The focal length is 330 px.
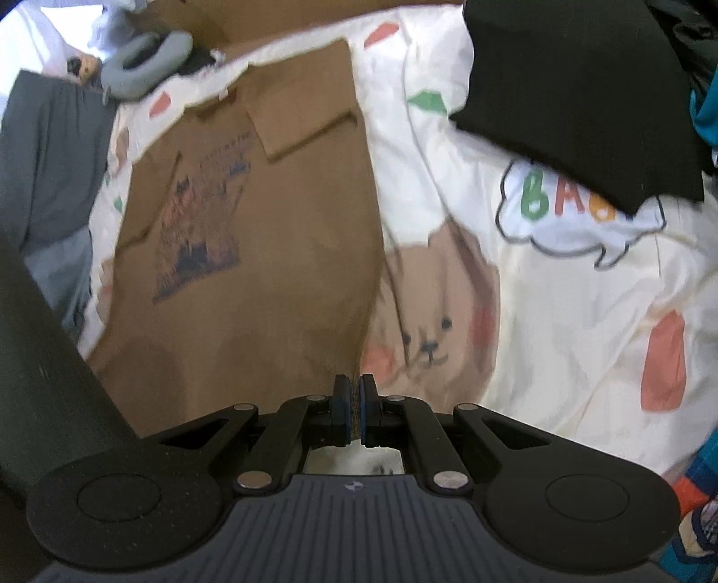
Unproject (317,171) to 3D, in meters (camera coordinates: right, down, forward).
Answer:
(-0.042, -0.149, 0.357)

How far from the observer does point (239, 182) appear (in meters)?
0.414

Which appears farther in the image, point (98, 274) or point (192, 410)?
point (98, 274)

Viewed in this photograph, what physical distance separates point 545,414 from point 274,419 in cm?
20.0

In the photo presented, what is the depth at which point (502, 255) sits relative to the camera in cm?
25.1

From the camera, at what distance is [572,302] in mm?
214

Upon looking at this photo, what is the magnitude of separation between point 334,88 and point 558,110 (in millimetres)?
297

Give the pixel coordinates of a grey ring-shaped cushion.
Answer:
(142,58)

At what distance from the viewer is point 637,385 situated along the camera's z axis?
0.561 feet

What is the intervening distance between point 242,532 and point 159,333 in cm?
44.9

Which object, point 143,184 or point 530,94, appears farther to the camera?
point 143,184

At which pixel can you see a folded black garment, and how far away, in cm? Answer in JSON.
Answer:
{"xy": [575, 89], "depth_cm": 19.8}

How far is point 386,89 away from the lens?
353mm

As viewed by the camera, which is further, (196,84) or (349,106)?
(196,84)

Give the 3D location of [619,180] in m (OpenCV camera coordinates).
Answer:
(0.214, -0.101, 0.196)

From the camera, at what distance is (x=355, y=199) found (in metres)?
0.324

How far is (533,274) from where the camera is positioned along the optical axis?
236 millimetres

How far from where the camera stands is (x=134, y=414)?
0.407 metres

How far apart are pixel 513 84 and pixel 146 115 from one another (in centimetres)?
82.0
